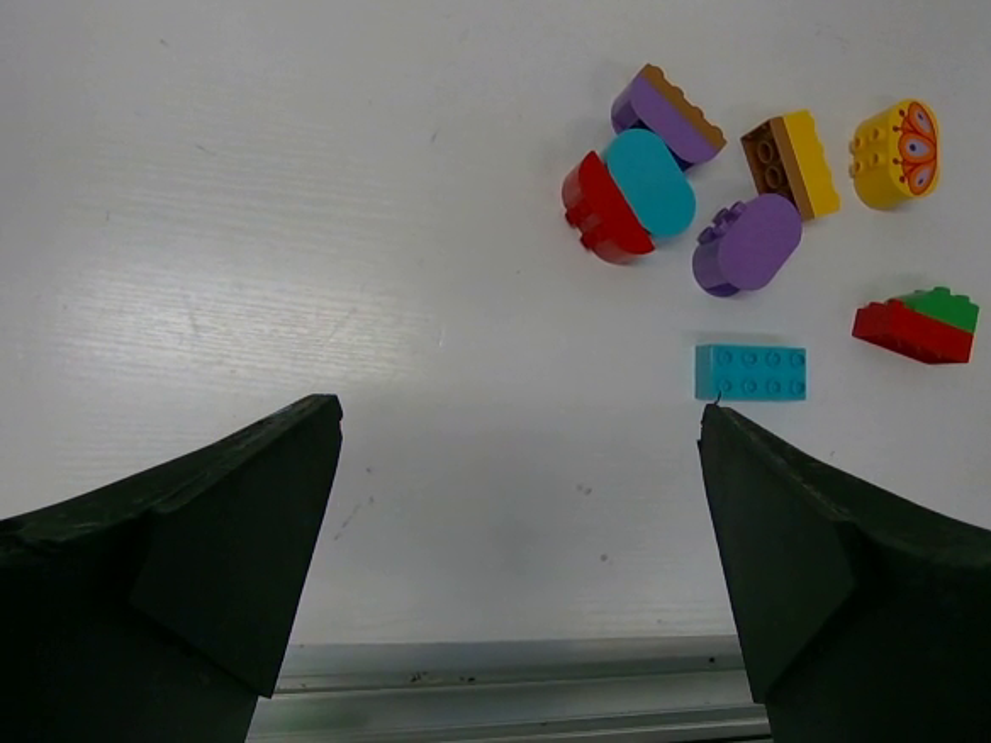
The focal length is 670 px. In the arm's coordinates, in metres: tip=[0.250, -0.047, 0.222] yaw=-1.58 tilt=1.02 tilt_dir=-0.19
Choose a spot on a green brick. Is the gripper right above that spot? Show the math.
Green brick: pixel (937, 302)
Spot straight below the gripper: (423, 415)
Offset right in the picture ≈ 0.308 m
Offset up in the picture ≈ 0.071 m
Picture right, in the arm's axes = (cos(yaw), sin(yaw)) = (cos(-1.58), sin(-1.58)) = (-0.009, -1.000)
Picture up, in the arm's axes = (-sin(yaw), cos(yaw)) = (1.000, -0.009)
Move = offset right · picture right + offset up · picture up = 0.308 · (-0.009, -1.000) + 0.071 · (1.000, -0.009) = (0.068, -0.309) m
Goal = tip + move = (0.250, -0.047) + (0.068, -0.309) = (0.318, -0.356) m
Distance to move = √(0.068² + (-0.309)²) = 0.316 m
Lined up (within 0.02 m)? 0.316 ≥ 0.02, so no
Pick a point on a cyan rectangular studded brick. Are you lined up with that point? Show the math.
Cyan rectangular studded brick: pixel (730, 370)
Spot straight below the gripper: (423, 415)
Offset right in the picture ≈ 0.171 m
Offset up in the picture ≈ 0.027 m
Picture right, in the arm's axes = (cos(yaw), sin(yaw)) = (cos(-1.58), sin(-1.58)) = (-0.009, -1.000)
Picture up, in the arm's axes = (-sin(yaw), cos(yaw)) = (1.000, -0.009)
Move = offset right · picture right + offset up · picture up = 0.171 · (-0.009, -1.000) + 0.027 · (1.000, -0.009) = (0.025, -0.171) m
Goal = tip + move = (0.250, -0.047) + (0.025, -0.171) = (0.275, -0.218) m
Distance to move = √(0.025² + (-0.171)²) = 0.173 m
Lined up (within 0.02 m)? 0.173 ≥ 0.02, so no
